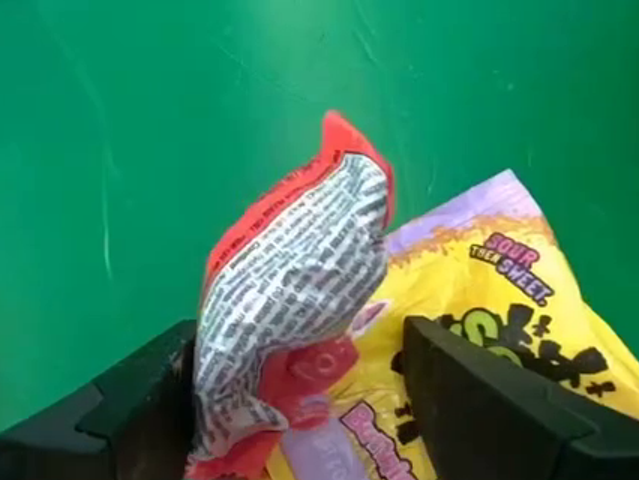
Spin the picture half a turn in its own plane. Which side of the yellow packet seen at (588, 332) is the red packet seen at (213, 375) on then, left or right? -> right
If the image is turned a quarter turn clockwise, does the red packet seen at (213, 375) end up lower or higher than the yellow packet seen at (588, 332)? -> higher
